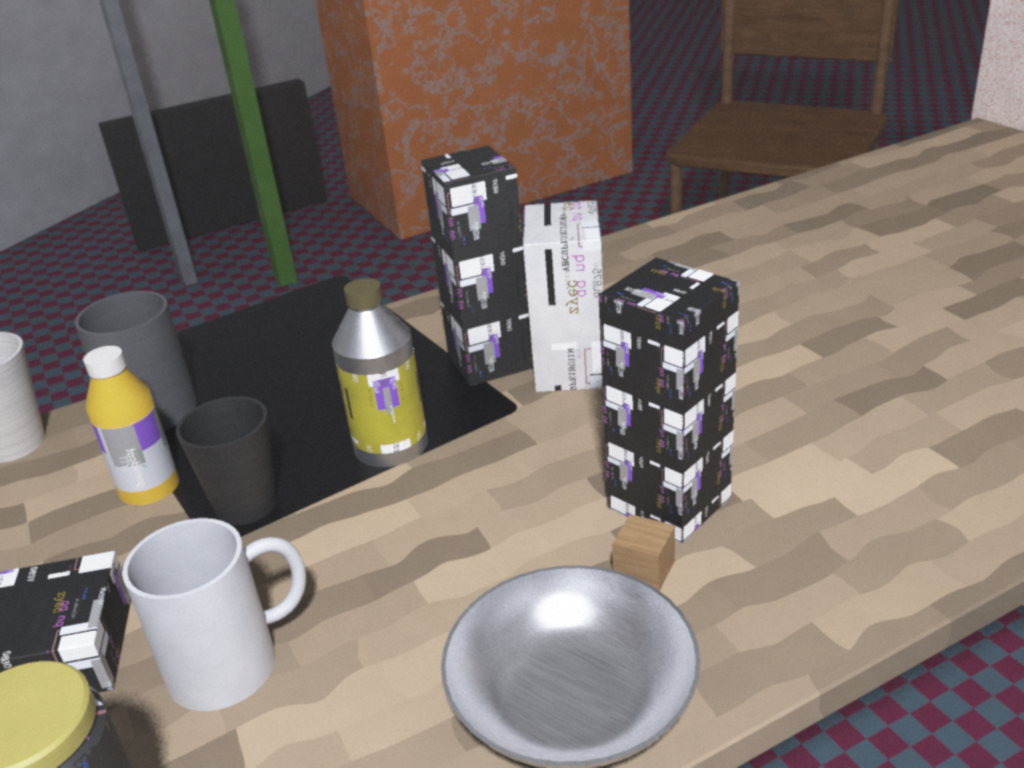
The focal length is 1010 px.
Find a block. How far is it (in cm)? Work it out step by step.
Pixel: (645, 550)
Edges: (617, 535), (674, 561)
Apparent span = √((674 − 617)² + (561 − 535)²) = 63 px
Real span ≈ 4.8 cm
Distance = focal length × real span / apparent span = 1010 × 4.8 / 63 = 77.0 cm
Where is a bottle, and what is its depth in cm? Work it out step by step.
Pixel: (128, 429)
Edges: (99, 348), (155, 501)
Apparent span = √((155 − 99)² + (501 − 348)²) = 163 px
Real span ≈ 14.3 cm
Distance = focal length × real span / apparent span = 1010 × 14.3 / 163 = 88.6 cm
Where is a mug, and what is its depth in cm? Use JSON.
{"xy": [143, 347], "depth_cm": 92.9}
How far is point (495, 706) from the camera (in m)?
0.656
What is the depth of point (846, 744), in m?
1.531
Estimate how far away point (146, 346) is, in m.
0.931
